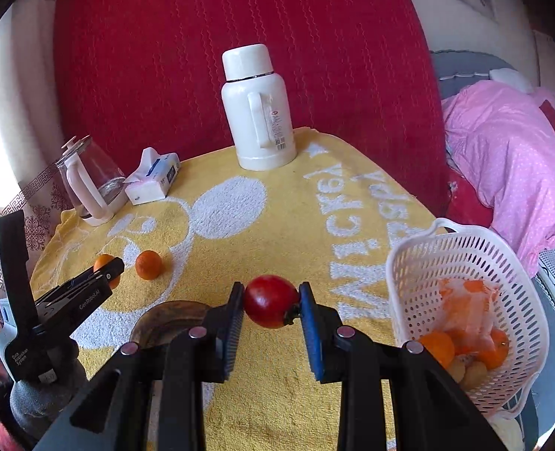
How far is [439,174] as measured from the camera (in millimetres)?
902

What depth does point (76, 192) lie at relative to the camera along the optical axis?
0.30m

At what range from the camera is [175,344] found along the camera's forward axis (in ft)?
0.22

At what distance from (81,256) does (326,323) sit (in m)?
0.47

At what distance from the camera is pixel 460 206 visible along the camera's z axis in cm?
86.1

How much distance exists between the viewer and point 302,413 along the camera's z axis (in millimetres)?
139

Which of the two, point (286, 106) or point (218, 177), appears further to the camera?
point (218, 177)

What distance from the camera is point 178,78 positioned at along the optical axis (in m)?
0.66

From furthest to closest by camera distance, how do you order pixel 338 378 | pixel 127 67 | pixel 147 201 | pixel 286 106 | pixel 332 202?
1. pixel 127 67
2. pixel 147 201
3. pixel 286 106
4. pixel 332 202
5. pixel 338 378

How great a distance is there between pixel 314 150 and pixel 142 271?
390 mm

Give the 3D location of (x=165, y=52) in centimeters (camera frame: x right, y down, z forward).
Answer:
(-40.9, -65.6, 59.9)

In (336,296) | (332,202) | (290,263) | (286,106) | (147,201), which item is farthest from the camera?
(147,201)

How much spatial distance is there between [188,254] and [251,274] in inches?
3.99

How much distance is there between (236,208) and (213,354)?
0.29 metres

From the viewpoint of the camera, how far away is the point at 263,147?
1.243 feet

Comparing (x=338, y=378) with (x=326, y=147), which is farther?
(x=326, y=147)

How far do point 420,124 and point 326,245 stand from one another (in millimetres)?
909

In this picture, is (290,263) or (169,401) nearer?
(169,401)

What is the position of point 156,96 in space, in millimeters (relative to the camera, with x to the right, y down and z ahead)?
(-444, -487, 673)

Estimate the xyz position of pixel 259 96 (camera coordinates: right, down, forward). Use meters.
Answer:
(-0.027, -0.205, 0.323)

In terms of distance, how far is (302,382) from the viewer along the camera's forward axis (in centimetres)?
16.2

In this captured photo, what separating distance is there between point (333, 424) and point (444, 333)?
114 mm

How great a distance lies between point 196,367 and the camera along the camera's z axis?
5.9 cm
